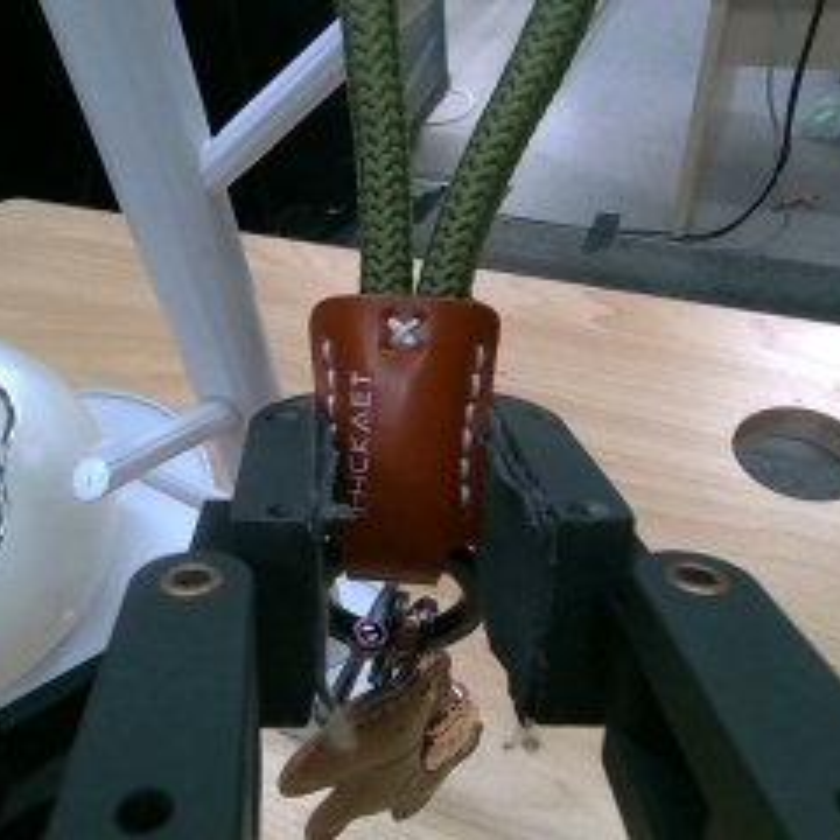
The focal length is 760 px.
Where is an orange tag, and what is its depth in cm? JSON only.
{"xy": [404, 348], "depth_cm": 8.9}
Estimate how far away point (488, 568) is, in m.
0.09
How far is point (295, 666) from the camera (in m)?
0.08
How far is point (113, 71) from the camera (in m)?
0.12
